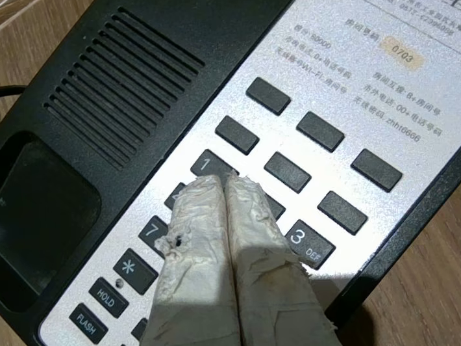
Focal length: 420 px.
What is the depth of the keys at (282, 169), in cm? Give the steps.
Physical span ≈ 1.5 cm
Endpoints: (269, 159), (305, 185)
Apparent span = sqrt((305 - 269)^2 + (185 - 159)^2) = 44 px
Depth = focal length * physical span / apparent span = 420 * 1.5 / 44 = 14.3 cm
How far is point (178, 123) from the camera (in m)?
0.15
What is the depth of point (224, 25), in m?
0.15
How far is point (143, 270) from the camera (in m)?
0.15
